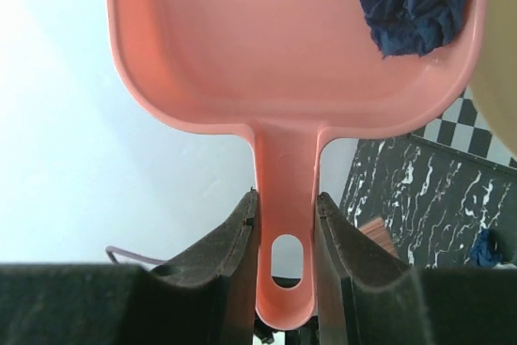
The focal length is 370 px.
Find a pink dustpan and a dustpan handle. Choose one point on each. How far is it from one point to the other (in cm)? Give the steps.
Pink dustpan: at (241, 33), depth ≈ 15.7 cm
Dustpan handle: at (287, 152), depth ≈ 14.1 cm
Difference in the image plane ≈ 5.4 cm
Depth difference = 15.7 - 14.1 = 1.6 cm
Total distance = √(difference in the image plane² + depth difference²) = √(5.4² + 1.6²) = 5.6 cm
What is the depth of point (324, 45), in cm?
15.5
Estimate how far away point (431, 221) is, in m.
0.574
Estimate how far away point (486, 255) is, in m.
0.437
